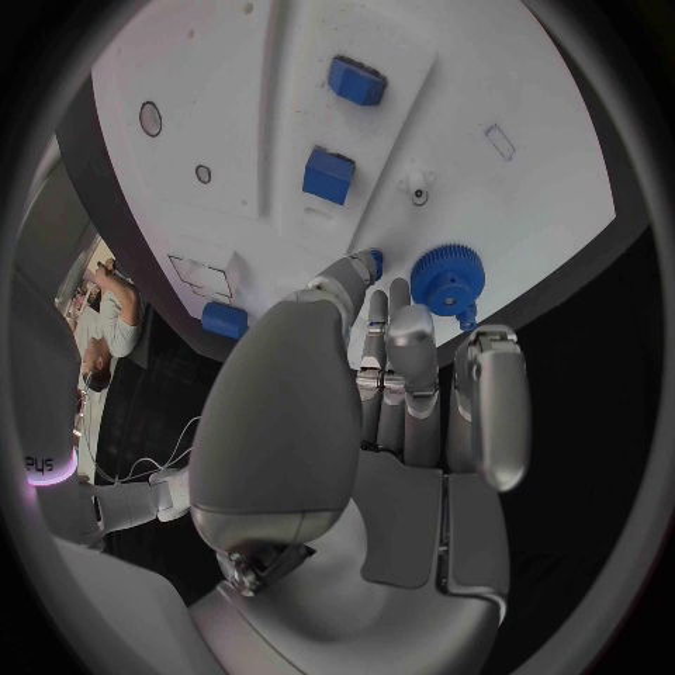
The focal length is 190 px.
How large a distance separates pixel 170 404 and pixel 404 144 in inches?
58.44

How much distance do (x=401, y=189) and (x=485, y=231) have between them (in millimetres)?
64

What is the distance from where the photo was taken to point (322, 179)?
0.076 meters

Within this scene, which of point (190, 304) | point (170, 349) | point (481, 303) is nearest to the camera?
point (481, 303)

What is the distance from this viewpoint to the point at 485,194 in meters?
0.080

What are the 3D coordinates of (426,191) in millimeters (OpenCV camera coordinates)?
(44, -58, 78)

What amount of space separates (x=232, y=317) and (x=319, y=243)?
16.5 cm

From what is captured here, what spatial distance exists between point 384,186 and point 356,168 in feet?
0.069

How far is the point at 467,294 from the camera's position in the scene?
0.120 meters

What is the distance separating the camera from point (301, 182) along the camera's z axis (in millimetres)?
94

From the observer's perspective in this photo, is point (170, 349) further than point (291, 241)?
Yes

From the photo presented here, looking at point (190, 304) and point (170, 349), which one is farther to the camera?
point (170, 349)

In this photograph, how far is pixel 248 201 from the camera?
10.6 cm

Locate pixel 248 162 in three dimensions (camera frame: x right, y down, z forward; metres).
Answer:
(-0.052, -0.081, 0.084)

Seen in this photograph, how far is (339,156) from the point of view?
80 millimetres

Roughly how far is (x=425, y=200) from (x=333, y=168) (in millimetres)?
48

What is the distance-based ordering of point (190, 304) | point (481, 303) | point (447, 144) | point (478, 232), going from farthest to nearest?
1. point (190, 304)
2. point (481, 303)
3. point (478, 232)
4. point (447, 144)

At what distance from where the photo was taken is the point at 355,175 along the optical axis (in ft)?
0.284

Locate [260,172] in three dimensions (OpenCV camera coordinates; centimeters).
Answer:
(-4.6, -7.9, 9.1)

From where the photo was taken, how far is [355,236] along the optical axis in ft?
0.421

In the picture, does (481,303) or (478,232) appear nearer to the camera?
(478,232)

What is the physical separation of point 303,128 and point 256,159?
32 mm

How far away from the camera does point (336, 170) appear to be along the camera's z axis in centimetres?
7.6
